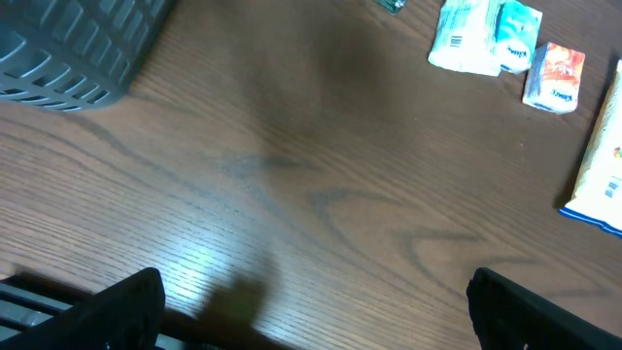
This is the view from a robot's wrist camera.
In this image, the depth of the green packet at (519, 18) is roughly 36.4 centimeters.
In the gripper's frame, the green packet at (519, 18) sits relative to its pointing line, up or down, at 7.6 centimeters up.
The lateral correction needed for the green packet at (519, 18) is to the right.
